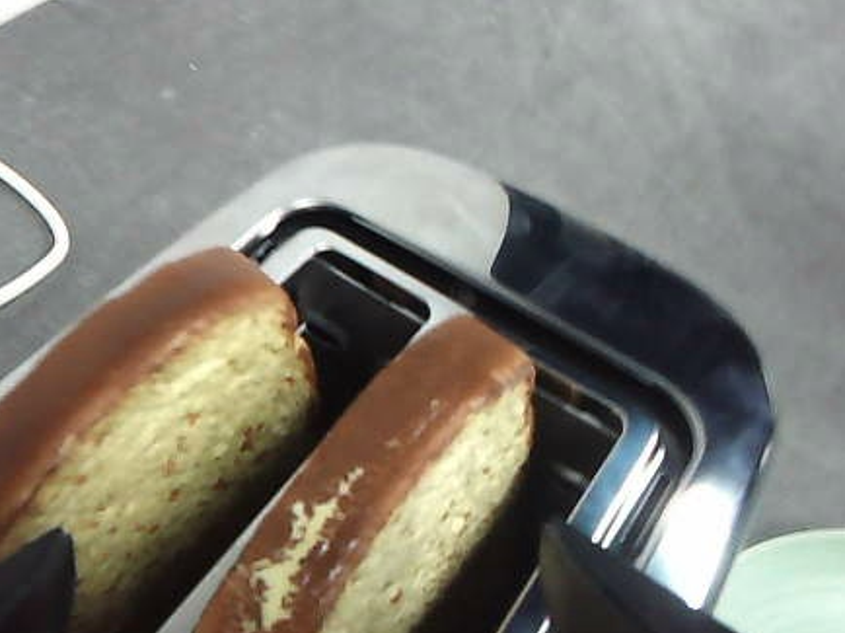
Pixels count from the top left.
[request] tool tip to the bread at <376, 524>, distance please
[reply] Something like 0.8 in.
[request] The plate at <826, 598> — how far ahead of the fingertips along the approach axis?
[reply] Still 7.9 in.
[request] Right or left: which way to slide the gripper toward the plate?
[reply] I'd say right.
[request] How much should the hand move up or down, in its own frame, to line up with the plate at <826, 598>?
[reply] Move 6.3 in down.
